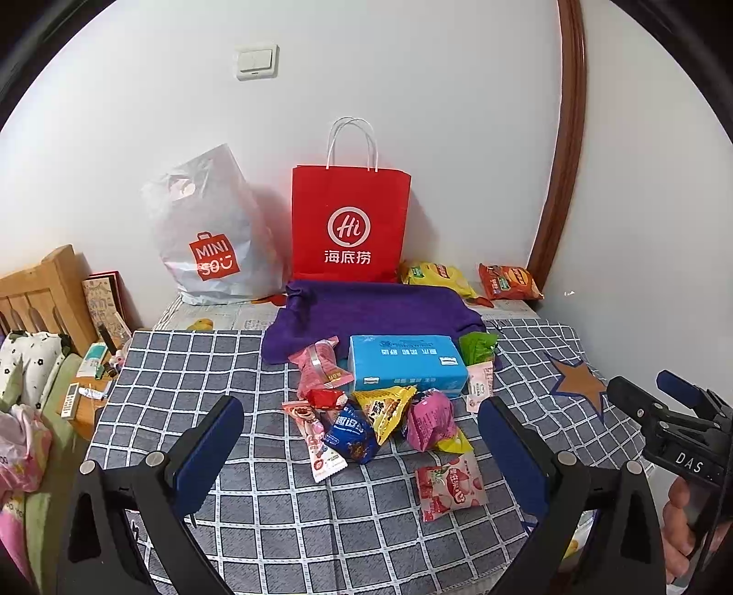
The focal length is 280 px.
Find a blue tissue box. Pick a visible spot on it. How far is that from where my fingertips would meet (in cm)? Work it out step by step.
Where the fingertips would meet: pixel (360, 390), depth: about 13.1 cm
Blue tissue box: pixel (426, 362), depth: about 36.5 cm
Ahead = object depth - fingertip depth = 36.5 - 13.1 = 23.4 cm
Right of the fingertips: about 8.7 cm
Down from the fingertips: about 2.5 cm
Straight-line distance = sqrt(ahead^2 + right^2 + down^2) = sqrt(23.4^2 + 8.7^2 + 2.5^2) = 25.1 cm
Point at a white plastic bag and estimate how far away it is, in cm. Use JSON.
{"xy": [212, 234], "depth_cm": 45.4}
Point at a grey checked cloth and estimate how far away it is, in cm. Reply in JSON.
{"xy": [273, 529], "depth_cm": 21.1}
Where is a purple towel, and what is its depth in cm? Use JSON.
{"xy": [319, 311], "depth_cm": 55.0}
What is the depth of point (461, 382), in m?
0.364
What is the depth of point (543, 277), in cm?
72.8
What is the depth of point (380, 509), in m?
0.244
